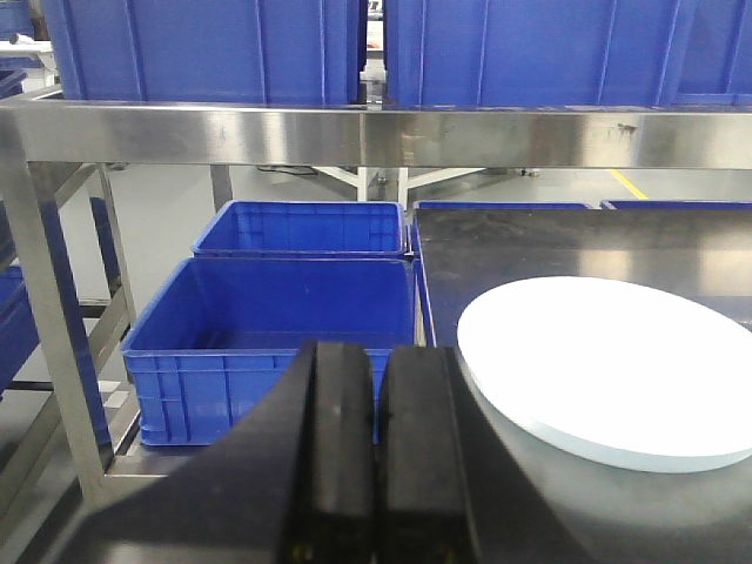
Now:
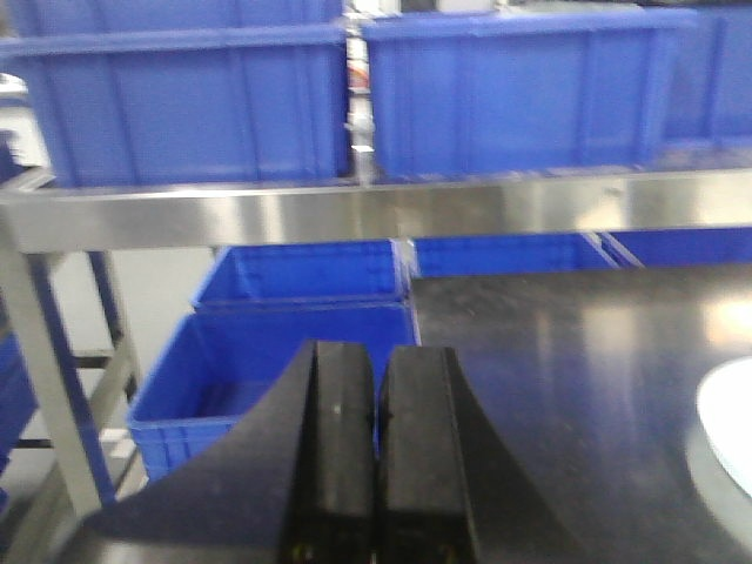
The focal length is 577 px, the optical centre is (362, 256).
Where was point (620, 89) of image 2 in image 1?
[640, 28]
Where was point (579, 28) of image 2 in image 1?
out of view
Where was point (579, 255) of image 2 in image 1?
hidden
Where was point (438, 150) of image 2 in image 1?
[452, 83]
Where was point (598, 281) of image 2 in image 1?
[606, 217]
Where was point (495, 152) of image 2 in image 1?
[509, 87]
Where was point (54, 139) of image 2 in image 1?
[64, 47]
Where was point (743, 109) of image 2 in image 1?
out of view
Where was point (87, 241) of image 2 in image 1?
[93, 154]
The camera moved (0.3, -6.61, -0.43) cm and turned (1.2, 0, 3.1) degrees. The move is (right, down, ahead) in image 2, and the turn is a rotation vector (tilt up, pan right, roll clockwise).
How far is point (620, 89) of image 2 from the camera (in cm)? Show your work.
Same point in image 1: (640, 28)
Lens distortion: small
With the camera's turn undone = (640, 28) rotated by (-1.2, 0, -3.1) degrees = (625, 27)
Shift in y = 27 − 89 = -62 px
Pixels from centre = 27 − 256 = -229 px
Depth = (focal length × move down − pixels from centre × move ahead) ÷ shift = (577 × (-6.61) − (-229) × (-0.43)) ÷ (-62) = (-3813.97 − 98.47) ÷ (-62) = -3912.44 ÷ (-62) = 63.1 cm
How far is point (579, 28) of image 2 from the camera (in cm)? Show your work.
Same point in image 1: out of view, so can't triangulate
Estimated depth ≈ 60.5 cm
